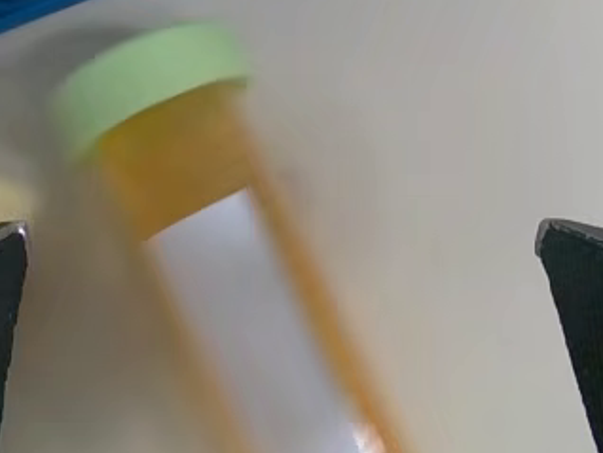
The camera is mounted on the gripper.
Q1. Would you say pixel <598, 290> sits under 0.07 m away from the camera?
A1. No

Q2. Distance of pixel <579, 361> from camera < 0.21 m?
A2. Yes

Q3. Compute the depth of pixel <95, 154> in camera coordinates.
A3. Around 0.130 m

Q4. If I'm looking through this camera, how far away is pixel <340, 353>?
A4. Around 0.132 m

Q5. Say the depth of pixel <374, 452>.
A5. Around 0.128 m

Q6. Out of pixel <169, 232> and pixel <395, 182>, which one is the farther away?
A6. Pixel <395, 182>

